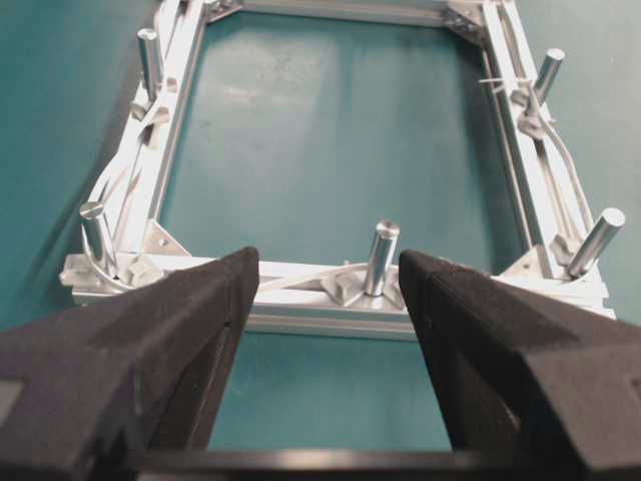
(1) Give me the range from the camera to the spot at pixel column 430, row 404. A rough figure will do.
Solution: 341 millimeters
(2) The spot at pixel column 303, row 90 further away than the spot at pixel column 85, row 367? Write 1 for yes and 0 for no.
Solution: 1
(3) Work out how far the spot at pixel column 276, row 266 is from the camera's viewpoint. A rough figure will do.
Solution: 367 millimeters
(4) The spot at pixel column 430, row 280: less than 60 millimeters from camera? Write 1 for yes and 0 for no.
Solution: 0
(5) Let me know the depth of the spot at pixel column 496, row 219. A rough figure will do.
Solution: 435 millimeters
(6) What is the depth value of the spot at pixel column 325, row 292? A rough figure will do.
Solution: 358 millimeters
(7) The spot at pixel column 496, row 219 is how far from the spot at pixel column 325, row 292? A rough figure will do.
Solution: 148 millimeters
